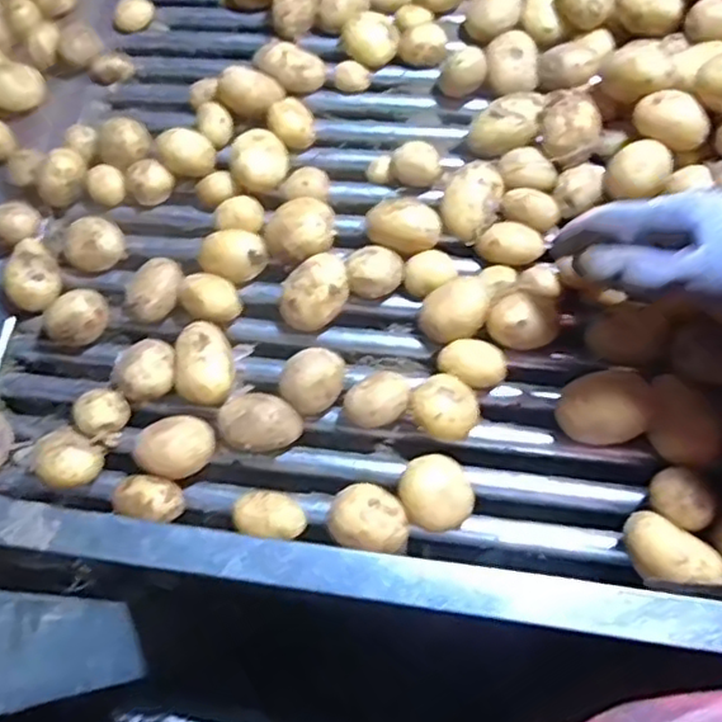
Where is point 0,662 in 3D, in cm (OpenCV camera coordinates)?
(-14.6, 12.1, 28.7)

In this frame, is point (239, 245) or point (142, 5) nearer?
point (239, 245)

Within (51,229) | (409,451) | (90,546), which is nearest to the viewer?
(90,546)

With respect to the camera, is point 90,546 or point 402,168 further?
point 402,168

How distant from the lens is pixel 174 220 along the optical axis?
0.551 meters

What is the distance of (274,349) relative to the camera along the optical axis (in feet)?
1.697

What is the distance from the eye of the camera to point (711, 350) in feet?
1.470

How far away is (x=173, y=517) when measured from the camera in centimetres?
44.6

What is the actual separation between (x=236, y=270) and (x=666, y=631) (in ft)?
1.129

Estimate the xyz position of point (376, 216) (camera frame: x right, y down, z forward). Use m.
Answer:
(0.010, -0.104, 0.504)

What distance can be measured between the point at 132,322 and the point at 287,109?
20.6cm

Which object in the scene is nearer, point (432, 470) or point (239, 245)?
point (432, 470)

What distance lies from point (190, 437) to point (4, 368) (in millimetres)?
171

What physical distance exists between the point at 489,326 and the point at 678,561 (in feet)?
0.575

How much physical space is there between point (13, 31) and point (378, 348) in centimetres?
45.0

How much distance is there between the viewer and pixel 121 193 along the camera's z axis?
54.9 centimetres

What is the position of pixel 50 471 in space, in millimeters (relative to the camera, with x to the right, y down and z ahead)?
(-202, 71, 455)

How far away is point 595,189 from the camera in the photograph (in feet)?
1.653

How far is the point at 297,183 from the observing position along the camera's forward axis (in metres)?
0.526

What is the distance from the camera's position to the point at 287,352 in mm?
519

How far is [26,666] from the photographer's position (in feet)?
1.017

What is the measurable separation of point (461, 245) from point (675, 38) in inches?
8.42

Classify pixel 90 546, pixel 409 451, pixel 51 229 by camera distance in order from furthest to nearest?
1. pixel 51 229
2. pixel 409 451
3. pixel 90 546
